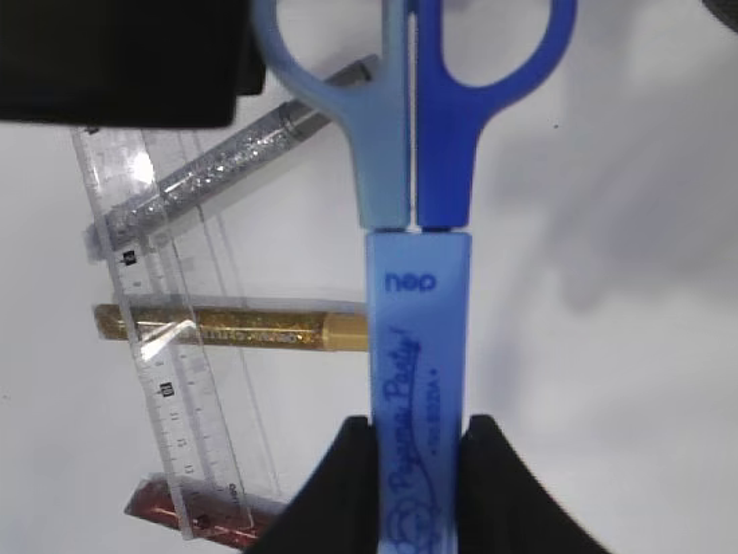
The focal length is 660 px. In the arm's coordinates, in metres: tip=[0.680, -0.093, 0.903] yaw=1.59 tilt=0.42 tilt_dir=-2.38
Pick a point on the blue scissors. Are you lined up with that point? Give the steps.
Blue scissors: pixel (416, 271)
Going straight down, the gripper lands at: (415, 435)
Error right in the picture ≈ 0.005 m
Error up in the picture ≈ 0.032 m
Picture right, in the arm's axes = (cos(yaw), sin(yaw)) = (cos(1.59), sin(1.59)) = (-0.019, 1.000)
Picture up, in the arm's axes = (-sin(yaw), cos(yaw)) = (-1.000, -0.019)
Move = error right × picture right + error up × picture up = 0.005 × (-0.019, 1.000) + 0.032 × (-1.000, -0.019) = (-0.032, 0.004) m
Target = tip + move = (0.680, -0.093) + (-0.032, 0.004) = (0.648, -0.089) m
Distance to move = √((-0.032)² + 0.004²) = 0.032 m
Lined up (within 0.02 m)? 0.032 ≥ 0.02, so no
